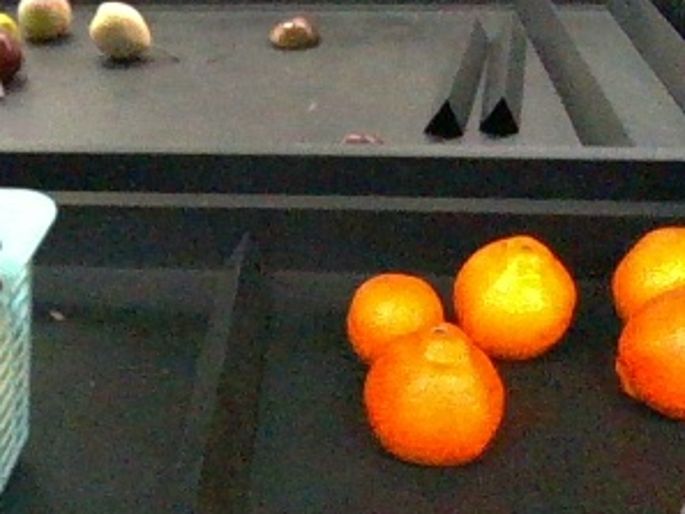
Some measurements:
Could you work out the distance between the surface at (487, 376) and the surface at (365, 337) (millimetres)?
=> 113 millimetres
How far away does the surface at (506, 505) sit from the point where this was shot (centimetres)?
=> 63.1 centimetres
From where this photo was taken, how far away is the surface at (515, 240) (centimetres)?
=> 77.5 centimetres
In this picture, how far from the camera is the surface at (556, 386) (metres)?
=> 0.745 metres
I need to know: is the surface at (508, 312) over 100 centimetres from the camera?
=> nope
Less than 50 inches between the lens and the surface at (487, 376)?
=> yep
